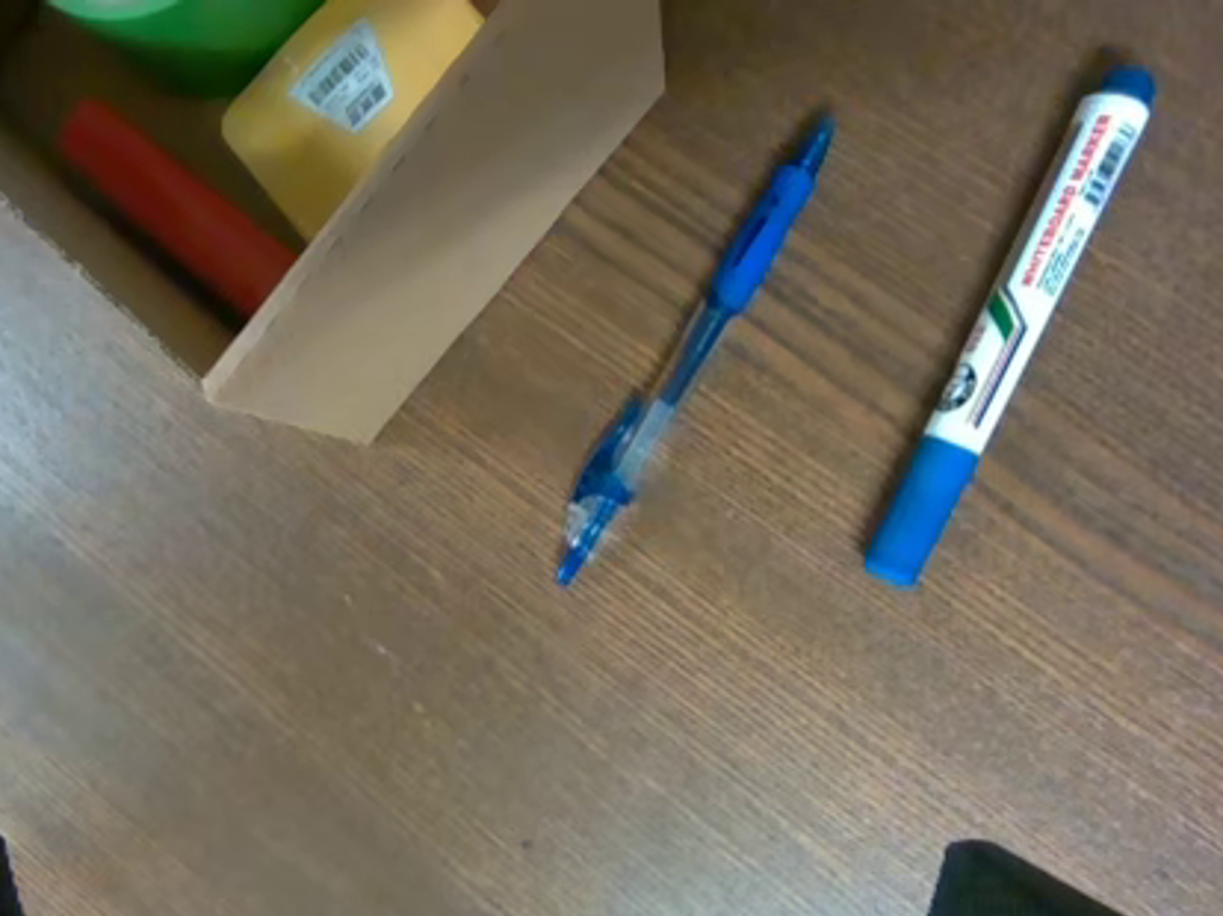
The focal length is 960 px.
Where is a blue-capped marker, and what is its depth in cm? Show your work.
Pixel: (1011, 326)
Edge pixels: (890, 580), (1135, 65)
Apparent size = sqrt((1135 - 890)^2 + (580 - 65)^2) = 570 px
Physical size ≈ 14.1 cm
Distance from the camera = focal length * physical size / apparent size = 960 * 14.1 / 570 = 23.7 cm
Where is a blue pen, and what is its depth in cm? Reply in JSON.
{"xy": [695, 356], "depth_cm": 26.7}
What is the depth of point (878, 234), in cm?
26.0
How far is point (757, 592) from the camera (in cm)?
26.8
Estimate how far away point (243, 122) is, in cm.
28.7
